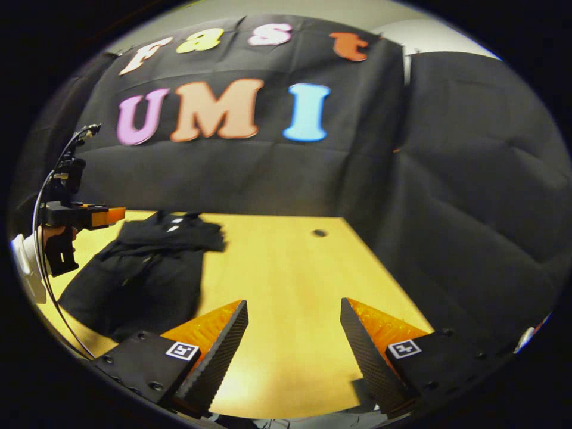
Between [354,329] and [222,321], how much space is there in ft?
0.278

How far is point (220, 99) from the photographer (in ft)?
2.133

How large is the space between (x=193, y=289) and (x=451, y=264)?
91.6 centimetres

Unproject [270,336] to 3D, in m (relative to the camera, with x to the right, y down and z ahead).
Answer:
(-0.028, 0.240, 0.282)

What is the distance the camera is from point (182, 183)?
2.408 ft

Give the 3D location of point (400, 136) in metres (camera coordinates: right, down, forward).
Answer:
(0.595, -0.487, 0.843)

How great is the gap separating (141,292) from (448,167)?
113.3 centimetres

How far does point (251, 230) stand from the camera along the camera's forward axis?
67.7 cm

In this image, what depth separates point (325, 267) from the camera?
50.6 cm

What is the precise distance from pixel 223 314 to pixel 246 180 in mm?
725

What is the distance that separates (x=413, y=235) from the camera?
792 millimetres

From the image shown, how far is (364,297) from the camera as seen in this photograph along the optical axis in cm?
39.7

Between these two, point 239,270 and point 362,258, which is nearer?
point 239,270

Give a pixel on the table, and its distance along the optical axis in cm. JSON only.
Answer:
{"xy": [283, 280], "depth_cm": 44.1}

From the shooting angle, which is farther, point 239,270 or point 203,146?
point 203,146

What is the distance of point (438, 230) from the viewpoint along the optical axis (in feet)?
2.170

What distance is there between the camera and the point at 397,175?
2.927 ft

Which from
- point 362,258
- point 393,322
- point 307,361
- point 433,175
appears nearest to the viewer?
point 393,322
